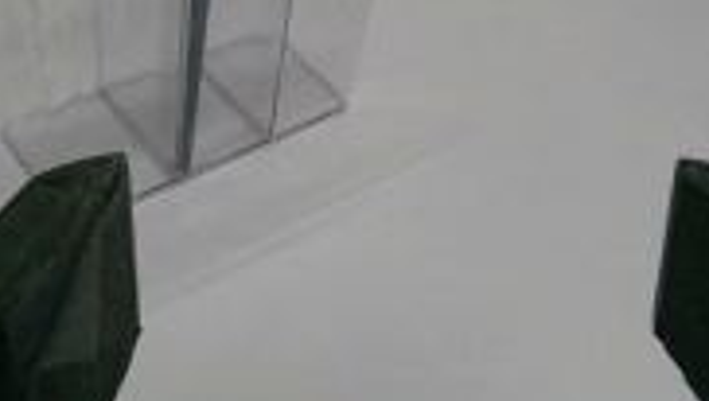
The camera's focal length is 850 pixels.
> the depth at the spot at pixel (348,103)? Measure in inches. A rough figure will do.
14 in, roughly.
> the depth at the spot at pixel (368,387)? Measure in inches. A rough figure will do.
10 in, roughly.
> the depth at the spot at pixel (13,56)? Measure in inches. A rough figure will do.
10 in, roughly.
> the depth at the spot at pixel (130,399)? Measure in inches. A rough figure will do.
10 in, roughly.
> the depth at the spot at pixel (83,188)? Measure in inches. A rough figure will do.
3 in, roughly.
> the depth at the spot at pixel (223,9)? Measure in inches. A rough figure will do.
10 in, roughly.
